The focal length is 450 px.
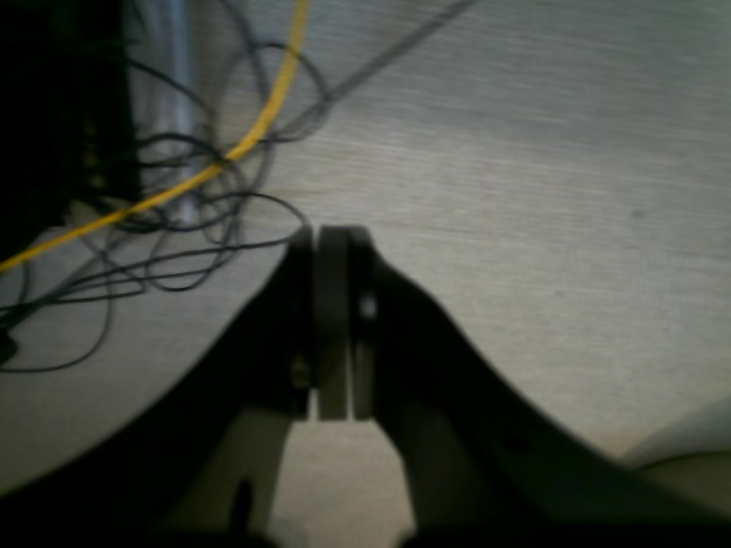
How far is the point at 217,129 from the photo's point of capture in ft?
1.587

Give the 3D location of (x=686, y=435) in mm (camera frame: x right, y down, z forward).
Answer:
(626, 316, 905)

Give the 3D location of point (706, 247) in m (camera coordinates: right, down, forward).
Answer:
(0.483, -0.038, 0.666)

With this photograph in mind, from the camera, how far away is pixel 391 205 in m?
0.564

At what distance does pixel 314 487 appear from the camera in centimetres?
87.6

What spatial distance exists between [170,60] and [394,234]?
1.032 ft

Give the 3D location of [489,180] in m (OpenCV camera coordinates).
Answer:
(0.150, -0.114, 0.564)

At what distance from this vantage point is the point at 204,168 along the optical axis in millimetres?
494

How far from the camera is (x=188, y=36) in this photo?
0.431m

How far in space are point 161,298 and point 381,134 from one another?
1.159 feet

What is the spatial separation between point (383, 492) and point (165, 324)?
1.882 feet

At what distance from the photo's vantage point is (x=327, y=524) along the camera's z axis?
0.958 m

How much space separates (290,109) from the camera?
0.484 metres

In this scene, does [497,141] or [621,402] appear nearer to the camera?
[497,141]

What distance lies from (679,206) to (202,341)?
676 millimetres

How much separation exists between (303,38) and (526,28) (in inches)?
8.92

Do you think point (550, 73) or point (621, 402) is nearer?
point (550, 73)

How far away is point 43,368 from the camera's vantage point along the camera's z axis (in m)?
0.628

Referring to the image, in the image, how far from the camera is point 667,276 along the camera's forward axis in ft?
2.250

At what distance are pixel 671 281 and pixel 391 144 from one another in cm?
48.5

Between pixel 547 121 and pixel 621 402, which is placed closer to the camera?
pixel 547 121
